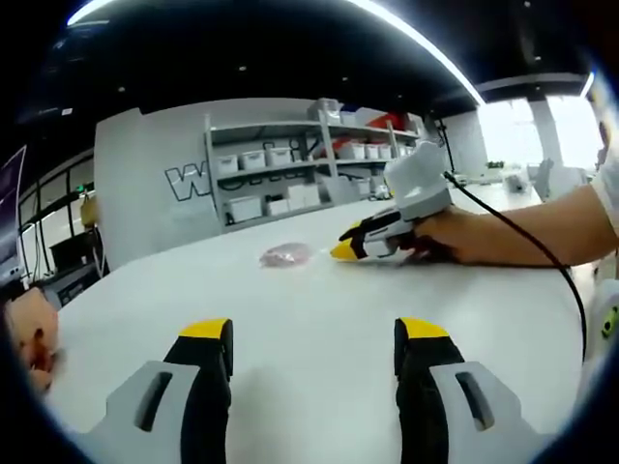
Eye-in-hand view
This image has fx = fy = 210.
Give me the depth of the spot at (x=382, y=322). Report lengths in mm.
The depth is 149 millimetres.
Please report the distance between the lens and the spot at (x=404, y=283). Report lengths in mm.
Looks like 203 millimetres.
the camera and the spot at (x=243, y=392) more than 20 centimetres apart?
no
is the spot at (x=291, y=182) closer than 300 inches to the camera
yes
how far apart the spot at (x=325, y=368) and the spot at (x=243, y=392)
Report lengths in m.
About 0.057 metres.
